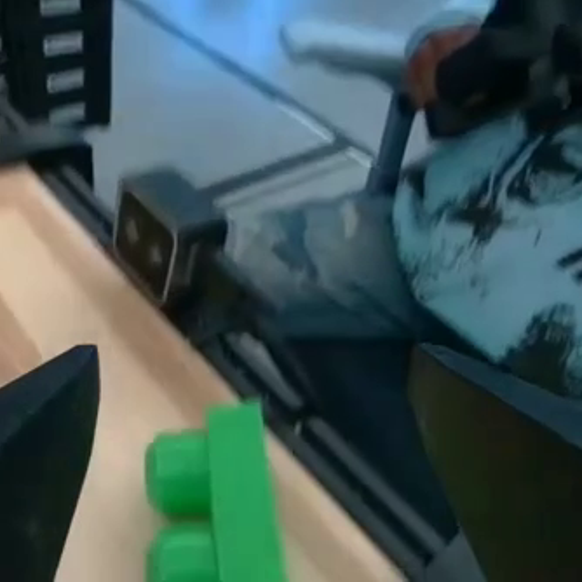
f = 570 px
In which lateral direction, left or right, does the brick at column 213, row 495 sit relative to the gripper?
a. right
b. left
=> b. left
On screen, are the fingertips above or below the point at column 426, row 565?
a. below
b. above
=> b. above
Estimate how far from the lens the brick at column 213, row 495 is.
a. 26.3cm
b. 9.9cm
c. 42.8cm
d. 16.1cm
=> d. 16.1cm
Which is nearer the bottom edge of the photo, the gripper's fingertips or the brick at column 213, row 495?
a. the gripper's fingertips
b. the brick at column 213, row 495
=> b. the brick at column 213, row 495
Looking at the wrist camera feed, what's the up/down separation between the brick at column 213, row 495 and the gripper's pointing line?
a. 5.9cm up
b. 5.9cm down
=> b. 5.9cm down
